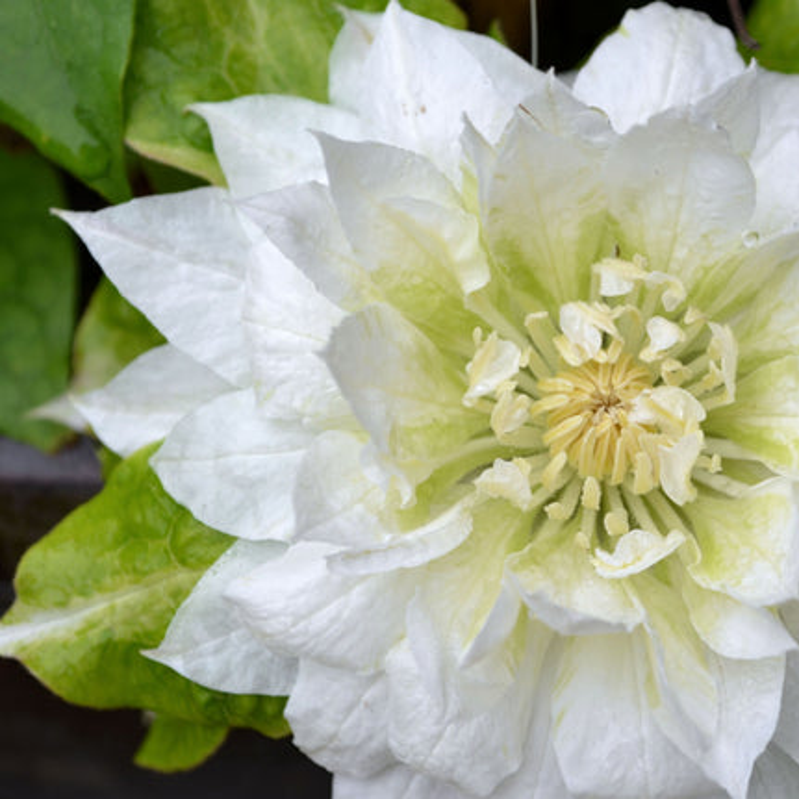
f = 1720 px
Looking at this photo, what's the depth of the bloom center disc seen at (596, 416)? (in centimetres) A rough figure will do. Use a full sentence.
The bloom center disc seen at (596, 416) sits 22cm from the camera.
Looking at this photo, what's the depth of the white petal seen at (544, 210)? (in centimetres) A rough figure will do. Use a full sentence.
The white petal seen at (544, 210) sits 21cm from the camera.
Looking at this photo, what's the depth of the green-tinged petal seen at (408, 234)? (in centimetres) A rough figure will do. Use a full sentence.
The green-tinged petal seen at (408, 234) sits 21cm from the camera.
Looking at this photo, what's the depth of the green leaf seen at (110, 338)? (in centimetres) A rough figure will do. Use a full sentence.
The green leaf seen at (110, 338) sits 27cm from the camera.
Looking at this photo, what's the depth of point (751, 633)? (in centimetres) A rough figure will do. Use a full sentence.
Point (751, 633) sits 20cm from the camera.
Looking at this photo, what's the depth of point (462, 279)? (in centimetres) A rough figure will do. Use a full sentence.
Point (462, 279) sits 21cm from the camera.
